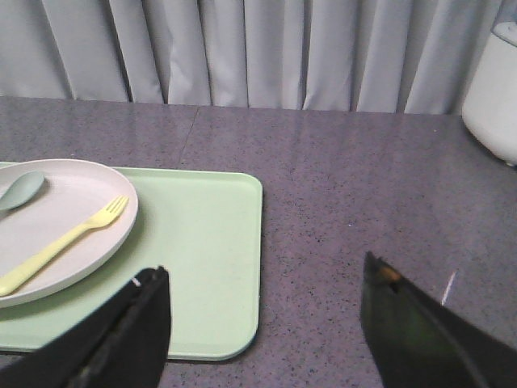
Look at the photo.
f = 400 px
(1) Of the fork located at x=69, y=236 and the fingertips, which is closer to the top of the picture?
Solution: the fork located at x=69, y=236
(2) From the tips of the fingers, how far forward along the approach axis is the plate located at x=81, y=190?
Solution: 364mm
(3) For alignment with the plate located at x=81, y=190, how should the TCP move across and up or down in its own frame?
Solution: left by 222mm and down by 110mm
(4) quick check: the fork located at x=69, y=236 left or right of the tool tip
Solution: left
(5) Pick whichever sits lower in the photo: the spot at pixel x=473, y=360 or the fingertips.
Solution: the spot at pixel x=473, y=360
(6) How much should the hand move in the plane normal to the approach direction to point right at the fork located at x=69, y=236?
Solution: left by 204mm and down by 130mm
